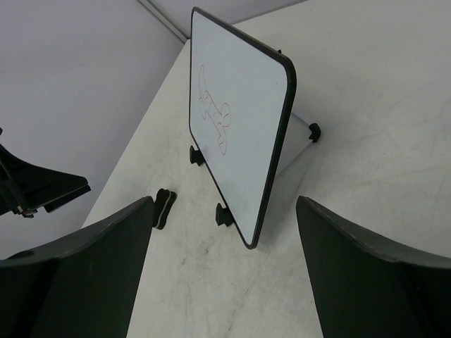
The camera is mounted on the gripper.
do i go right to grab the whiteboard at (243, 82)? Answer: yes
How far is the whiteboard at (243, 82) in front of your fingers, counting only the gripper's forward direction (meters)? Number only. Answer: 0.152
